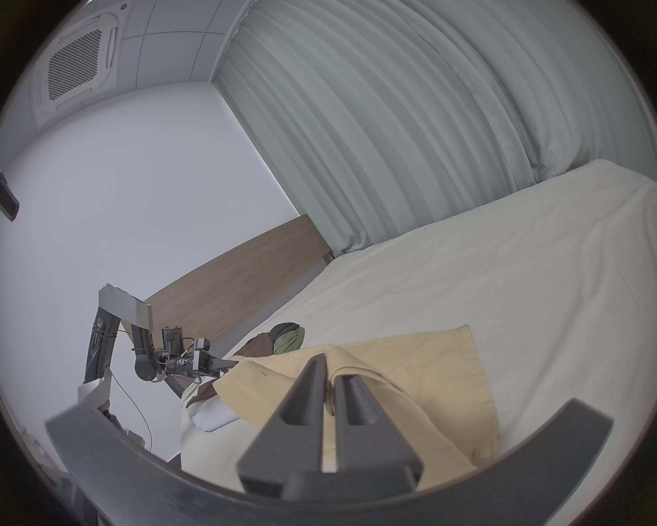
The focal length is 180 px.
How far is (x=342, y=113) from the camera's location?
3.013 ft

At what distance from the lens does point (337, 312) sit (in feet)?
2.091

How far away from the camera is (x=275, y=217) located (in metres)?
1.394

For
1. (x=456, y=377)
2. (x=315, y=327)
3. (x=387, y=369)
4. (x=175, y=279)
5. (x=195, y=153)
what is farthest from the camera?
(x=195, y=153)

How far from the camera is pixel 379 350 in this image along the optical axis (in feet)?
1.115

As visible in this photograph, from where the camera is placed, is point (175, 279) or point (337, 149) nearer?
point (175, 279)

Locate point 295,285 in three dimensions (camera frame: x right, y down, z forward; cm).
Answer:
(-23.8, 15.6, 128.2)

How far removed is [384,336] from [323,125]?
1.300 m

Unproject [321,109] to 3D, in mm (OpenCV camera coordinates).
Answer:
(-41, -1015, 942)

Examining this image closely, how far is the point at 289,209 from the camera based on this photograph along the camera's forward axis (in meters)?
1.505

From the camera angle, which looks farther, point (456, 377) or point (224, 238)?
point (224, 238)

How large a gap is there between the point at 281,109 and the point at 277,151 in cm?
34.7

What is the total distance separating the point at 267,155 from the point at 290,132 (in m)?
0.311

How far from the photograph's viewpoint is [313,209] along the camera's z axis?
4.607ft

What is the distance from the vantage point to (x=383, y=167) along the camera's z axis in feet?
3.255

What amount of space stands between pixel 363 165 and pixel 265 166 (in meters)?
0.935

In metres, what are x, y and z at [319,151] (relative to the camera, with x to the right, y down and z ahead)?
(-0.061, -0.791, 1.132)

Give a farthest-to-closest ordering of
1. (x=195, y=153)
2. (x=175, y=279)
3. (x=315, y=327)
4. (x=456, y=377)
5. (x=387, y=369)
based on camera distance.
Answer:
(x=195, y=153) → (x=175, y=279) → (x=315, y=327) → (x=387, y=369) → (x=456, y=377)

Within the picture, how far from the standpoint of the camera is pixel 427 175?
0.859 m

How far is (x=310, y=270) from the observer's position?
1401mm

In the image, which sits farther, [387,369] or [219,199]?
[219,199]

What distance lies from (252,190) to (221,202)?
0.279 metres

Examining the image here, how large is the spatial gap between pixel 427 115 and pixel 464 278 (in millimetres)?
879
